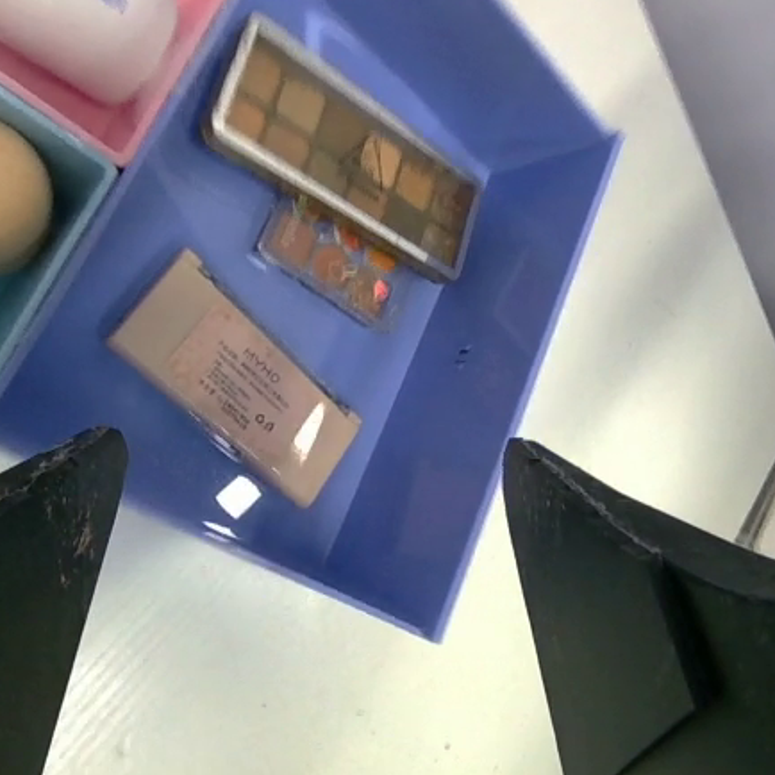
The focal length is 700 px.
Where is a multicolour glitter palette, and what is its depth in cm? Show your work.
Location: (324, 254)
Edge pixels: (316, 290), (356, 231)
Size in pixels = √((356 − 316)² + (290 − 231)²) = 71 px
Real size ≈ 3.1 cm
Depth = focal length × real size ÷ size in pixels = 700 × 3.1 ÷ 71 = 30.6 cm
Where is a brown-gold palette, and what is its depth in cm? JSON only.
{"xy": [288, 115], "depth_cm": 26.5}
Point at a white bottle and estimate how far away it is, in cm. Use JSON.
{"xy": [74, 4], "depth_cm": 19.3}
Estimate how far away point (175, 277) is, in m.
0.250
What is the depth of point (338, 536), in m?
0.302
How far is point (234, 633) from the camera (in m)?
0.280
